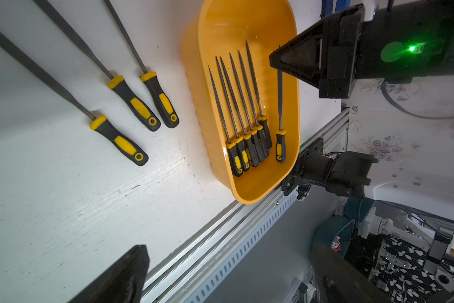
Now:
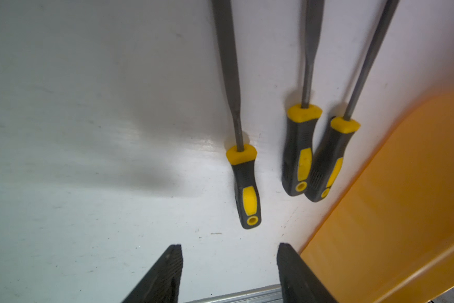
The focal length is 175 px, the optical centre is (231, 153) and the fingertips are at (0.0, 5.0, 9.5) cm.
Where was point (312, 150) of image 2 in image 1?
[140, 98]
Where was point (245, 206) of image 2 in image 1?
[125, 149]
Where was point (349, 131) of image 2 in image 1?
[149, 77]
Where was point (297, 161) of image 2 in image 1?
[133, 107]
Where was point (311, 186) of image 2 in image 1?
[162, 118]
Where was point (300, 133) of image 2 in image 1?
[120, 92]
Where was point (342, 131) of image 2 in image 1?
[145, 79]
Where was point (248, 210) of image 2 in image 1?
[129, 151]
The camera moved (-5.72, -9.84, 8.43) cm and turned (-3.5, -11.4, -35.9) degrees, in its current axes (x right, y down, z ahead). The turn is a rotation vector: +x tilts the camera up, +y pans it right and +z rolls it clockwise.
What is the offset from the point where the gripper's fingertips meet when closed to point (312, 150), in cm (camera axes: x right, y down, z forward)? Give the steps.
Match in image 1: (140, 98)
Lens distortion: small
Without the rotation = (140, 98) rotated by (3.5, 11.4, 35.9) degrees = (226, 58)
Disparity in y = 58 - 150 = -92 px
Pixels from centre = 58 - 153 = -95 px
Depth = (focal length * move down - pixels from centre * move ahead) / disparity = (175 * (-9.84) - (-95) * 8.43) / (-92) = (-1722 - (-800.85)) / (-92) = -921.15 / (-92) = 10.0 cm
Right of the camera = (x - centre x) * depth / focal length = (312 - 231) * 10.0 / 175 = 4.6 cm
Down from the camera = (y - centre y) * depth / focal length = (150 - 153) * 10.0 / 175 = -0.2 cm
Offset = (right, down, depth) - fingertips = (4.6, -0.2, 10.0) - (0.0, 5.0, 9.5) = (4.6, -5.2, 0.5) cm
Between the fingers? no
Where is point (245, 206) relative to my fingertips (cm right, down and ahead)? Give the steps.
Match in image 1: (125, 149)
Lens distortion: small
Without the rotation = (125, 149) rotated by (3.5, 11.4, 35.9) degrees = (188, 93)
Disparity in y = 93 - 206 = -113 px
Pixels from centre = 93 - 153 = -60 px
Depth = (focal length * move down - pixels from centre * move ahead) / disparity = (175 * (-9.84) - (-60) * 8.43) / (-113) = (-1722 - (-505.8)) / (-113) = -1216.2 / (-113) = 10.8 cm
Right of the camera: about 0.9 cm
Down from the camera: about 3.0 cm
Offset = (right, down, depth) - fingertips = (0.9, 3.0, 10.8) - (0.0, 5.0, 9.5) = (0.9, -2.0, 1.3) cm
Between the fingers? no
